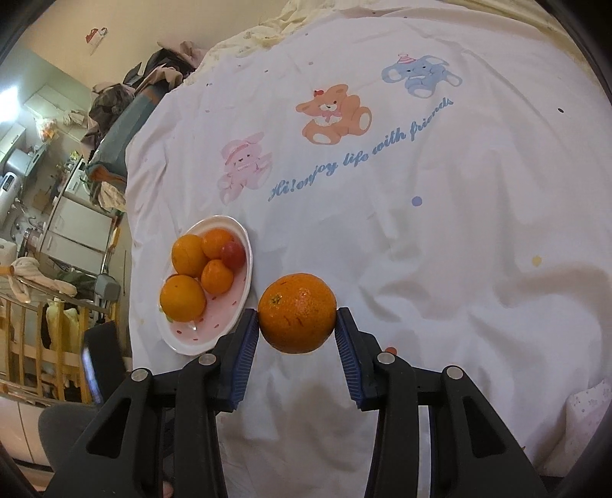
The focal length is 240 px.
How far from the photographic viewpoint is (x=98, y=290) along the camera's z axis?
57.46 inches

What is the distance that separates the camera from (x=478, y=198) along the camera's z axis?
0.17 meters

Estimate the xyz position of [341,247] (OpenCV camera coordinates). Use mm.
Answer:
(44, -8, 231)

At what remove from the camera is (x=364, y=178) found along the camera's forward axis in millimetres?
242

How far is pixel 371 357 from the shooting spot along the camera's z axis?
0.258 ft

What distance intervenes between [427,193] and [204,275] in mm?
269

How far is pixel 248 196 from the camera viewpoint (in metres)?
0.32

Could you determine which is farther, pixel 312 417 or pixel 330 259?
pixel 330 259

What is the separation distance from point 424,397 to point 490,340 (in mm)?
133

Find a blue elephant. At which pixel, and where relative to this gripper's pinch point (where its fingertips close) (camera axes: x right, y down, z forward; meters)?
(420,74), offset (0.182, -0.302, 0.106)

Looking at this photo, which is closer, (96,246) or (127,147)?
(127,147)

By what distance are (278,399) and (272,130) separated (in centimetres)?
37.6

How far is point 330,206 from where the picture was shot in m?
0.25

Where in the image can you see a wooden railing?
(22, 337)

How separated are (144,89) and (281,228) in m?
0.94

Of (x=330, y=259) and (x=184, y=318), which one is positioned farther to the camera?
(x=184, y=318)

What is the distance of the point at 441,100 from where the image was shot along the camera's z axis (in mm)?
202

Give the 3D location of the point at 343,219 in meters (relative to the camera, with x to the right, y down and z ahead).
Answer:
(0.048, -0.037, 0.239)

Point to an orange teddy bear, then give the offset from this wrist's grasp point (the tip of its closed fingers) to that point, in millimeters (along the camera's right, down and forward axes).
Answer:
(332, 115), offset (51, -238, 166)

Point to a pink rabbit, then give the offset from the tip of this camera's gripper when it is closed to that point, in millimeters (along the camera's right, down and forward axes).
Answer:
(243, 166), offset (-87, -178, 225)

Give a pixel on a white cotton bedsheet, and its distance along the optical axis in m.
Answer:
(440,238), 0.179 m

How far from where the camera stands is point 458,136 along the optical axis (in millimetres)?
184
